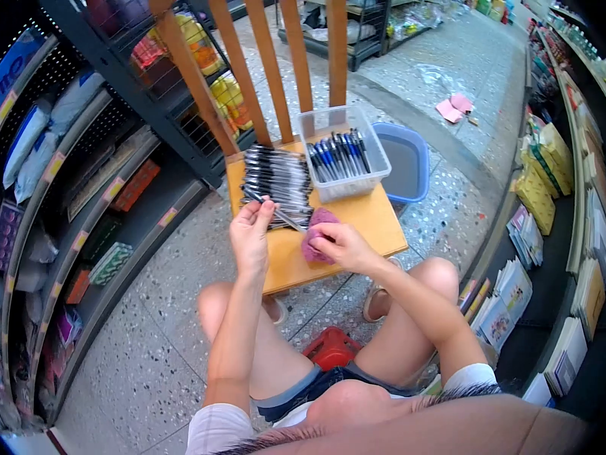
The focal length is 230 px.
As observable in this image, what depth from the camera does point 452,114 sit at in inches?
39.11

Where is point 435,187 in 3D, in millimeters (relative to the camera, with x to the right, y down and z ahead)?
(604, -181, 928)

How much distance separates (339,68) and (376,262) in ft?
1.366

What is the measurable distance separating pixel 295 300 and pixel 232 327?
0.530 metres

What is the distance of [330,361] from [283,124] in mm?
623

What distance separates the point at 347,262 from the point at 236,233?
0.580 feet

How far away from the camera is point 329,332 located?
2.446 feet

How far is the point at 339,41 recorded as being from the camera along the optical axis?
36.2 cm

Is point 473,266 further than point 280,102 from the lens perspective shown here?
Yes

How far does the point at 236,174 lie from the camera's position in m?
0.552

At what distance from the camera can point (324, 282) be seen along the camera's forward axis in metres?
0.865

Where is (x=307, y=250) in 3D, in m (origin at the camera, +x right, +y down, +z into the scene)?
(0.007, 0.039, 0.393)

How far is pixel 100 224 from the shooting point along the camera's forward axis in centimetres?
75.2

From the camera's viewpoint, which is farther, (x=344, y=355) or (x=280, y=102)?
(x=344, y=355)

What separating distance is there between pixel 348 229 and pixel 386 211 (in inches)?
8.10

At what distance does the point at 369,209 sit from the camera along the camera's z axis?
0.537 metres

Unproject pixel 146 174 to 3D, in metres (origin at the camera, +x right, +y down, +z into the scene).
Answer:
(-0.658, -0.229, 0.805)

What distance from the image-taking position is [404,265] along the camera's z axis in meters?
0.839

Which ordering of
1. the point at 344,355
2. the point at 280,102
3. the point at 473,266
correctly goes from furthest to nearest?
the point at 473,266
the point at 344,355
the point at 280,102

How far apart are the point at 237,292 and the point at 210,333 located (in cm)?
13.8

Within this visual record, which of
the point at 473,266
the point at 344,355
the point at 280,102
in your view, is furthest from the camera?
the point at 473,266

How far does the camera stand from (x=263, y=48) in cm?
34.1

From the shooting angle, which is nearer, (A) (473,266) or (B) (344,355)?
(B) (344,355)
